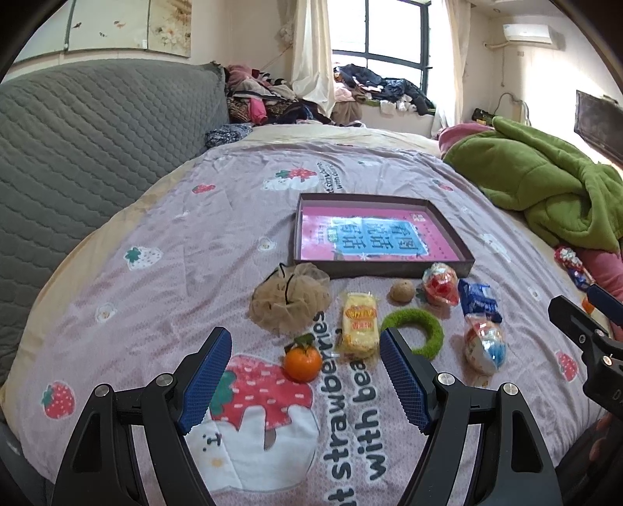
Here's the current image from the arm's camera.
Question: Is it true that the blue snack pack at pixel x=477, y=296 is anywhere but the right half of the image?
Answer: no

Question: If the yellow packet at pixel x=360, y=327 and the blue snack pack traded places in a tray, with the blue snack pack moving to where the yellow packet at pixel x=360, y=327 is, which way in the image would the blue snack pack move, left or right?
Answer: left

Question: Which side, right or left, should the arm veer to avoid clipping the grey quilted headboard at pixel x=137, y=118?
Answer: right

